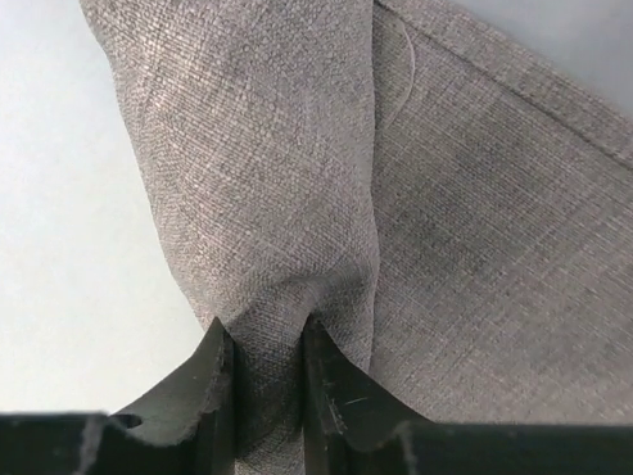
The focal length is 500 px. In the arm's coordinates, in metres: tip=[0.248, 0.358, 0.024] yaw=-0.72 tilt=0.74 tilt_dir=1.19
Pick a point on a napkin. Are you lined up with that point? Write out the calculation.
Napkin: pixel (284, 150)
Going straight down, the gripper lands at: (277, 310)
Offset right in the picture ≈ 0.012 m
Offset up in the picture ≈ 0.049 m
Picture right, in the arm's axes = (cos(yaw), sin(yaw)) = (cos(-0.72), sin(-0.72)) = (0.752, -0.659)
Picture up, in the arm's axes = (-sin(yaw), cos(yaw)) = (0.659, 0.752)
Move = offset right × picture right + offset up × picture up = 0.012 × (0.752, -0.659) + 0.049 × (0.659, 0.752) = (0.041, 0.029) m
New position = tip + move = (0.248, 0.358) + (0.041, 0.029) = (0.289, 0.387) m
Distance to move = √(0.041² + 0.029²) = 0.050 m
Lined up (within 0.02 m)? 0.050 ≥ 0.02, so no
